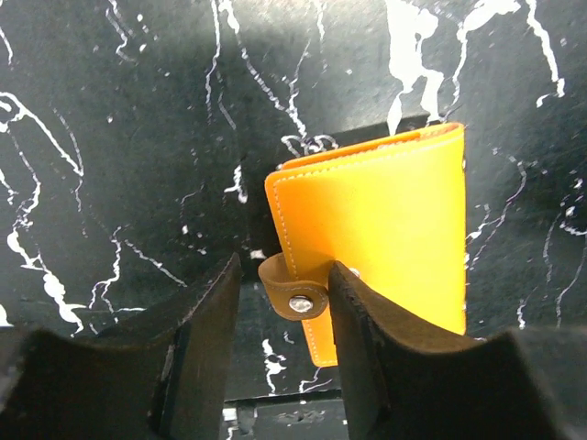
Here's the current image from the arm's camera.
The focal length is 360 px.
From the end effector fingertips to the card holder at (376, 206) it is 4.5 centimeters.
